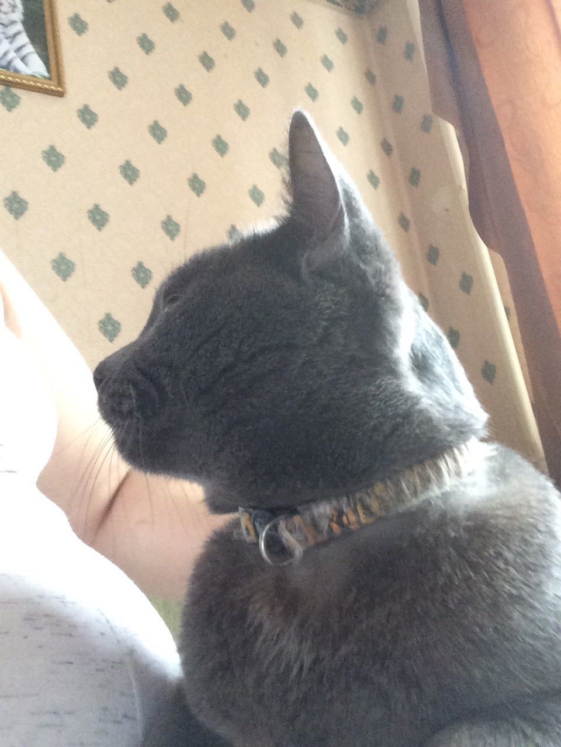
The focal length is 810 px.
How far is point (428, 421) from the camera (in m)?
0.264
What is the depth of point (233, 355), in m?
0.271
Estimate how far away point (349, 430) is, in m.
0.261
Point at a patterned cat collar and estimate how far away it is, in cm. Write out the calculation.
Position in the image: (352, 508)
Endpoints: (248, 541), (480, 458)
Apparent size = sqrt((480 - 248)**2 + (541 - 458)**2) = 246 px
Physical size ~ 8.0 cm
Depth = focal length * physical size / apparent size = 810 * 8.0 / 246 = 26.3 cm
